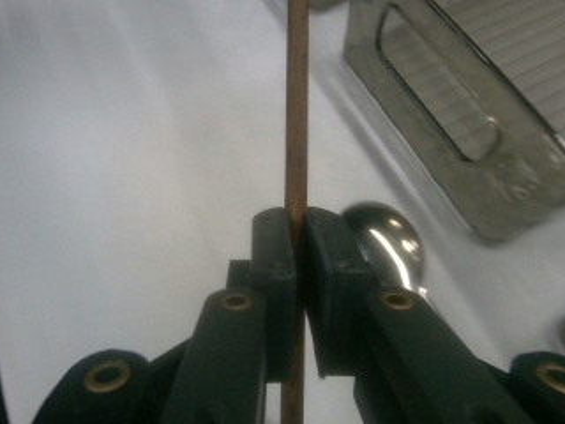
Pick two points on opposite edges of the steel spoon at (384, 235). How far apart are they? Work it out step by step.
Actual size: about 5.0 cm
Endpoints: (364, 204), (419, 289)
Apparent size = sqrt((419 - 364)^2 + (289 - 204)^2) = 101 px
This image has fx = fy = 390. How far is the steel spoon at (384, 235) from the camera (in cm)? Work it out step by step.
Depth = focal length * actual size / apparent size = 390 * 5.0 / 101 = 19.3 cm
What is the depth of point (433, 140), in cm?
19.1
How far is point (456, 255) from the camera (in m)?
0.19
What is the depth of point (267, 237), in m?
0.09
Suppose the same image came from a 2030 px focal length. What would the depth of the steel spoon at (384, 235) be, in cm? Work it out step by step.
Depth = focal length * actual size / apparent size = 2030 * 5.0 / 101 = 100.5 cm
